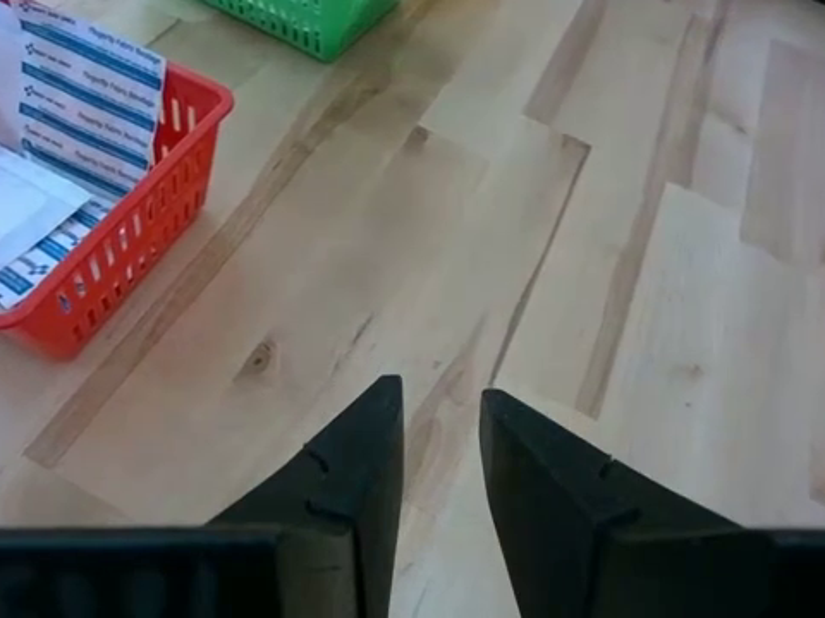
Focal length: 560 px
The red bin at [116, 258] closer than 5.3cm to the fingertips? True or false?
false

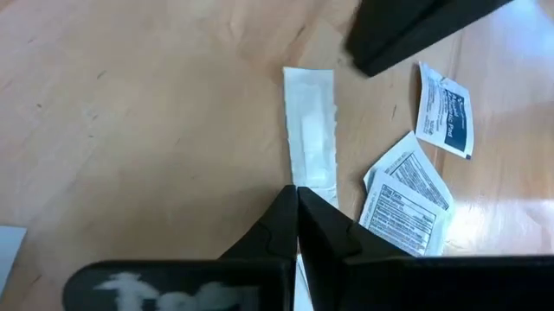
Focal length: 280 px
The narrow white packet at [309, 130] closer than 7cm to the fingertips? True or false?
true

